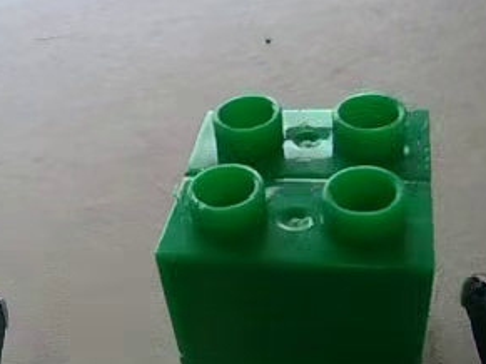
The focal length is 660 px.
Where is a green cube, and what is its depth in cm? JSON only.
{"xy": [298, 274], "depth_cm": 7.5}
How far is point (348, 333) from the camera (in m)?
0.080
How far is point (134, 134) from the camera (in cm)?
16.1
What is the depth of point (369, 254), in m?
0.072
